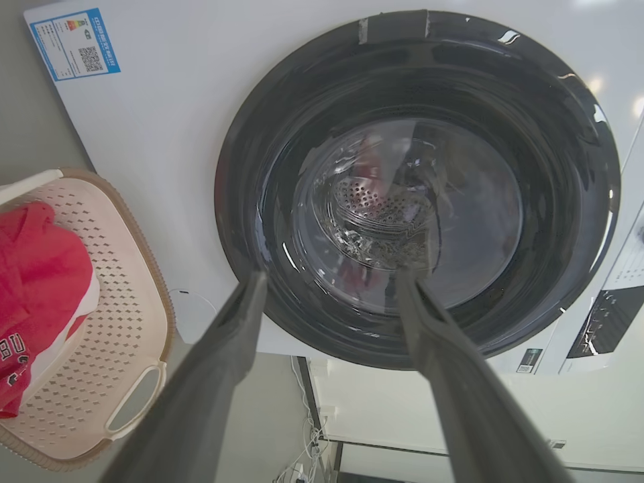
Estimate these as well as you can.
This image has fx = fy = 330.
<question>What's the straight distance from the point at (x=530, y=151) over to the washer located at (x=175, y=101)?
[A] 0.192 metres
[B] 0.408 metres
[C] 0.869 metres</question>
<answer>[B] 0.408 metres</answer>
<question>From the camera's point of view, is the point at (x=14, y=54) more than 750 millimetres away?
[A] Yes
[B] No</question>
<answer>[B] No</answer>
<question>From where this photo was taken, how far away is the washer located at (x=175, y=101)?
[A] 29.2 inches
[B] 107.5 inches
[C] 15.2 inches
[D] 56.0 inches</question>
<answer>[C] 15.2 inches</answer>
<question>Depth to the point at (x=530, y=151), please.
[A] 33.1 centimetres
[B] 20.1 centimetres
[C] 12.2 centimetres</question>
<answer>[A] 33.1 centimetres</answer>
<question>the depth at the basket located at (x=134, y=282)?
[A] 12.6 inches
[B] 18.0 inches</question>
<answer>[B] 18.0 inches</answer>
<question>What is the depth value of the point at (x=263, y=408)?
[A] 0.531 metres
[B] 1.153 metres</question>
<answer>[B] 1.153 metres</answer>
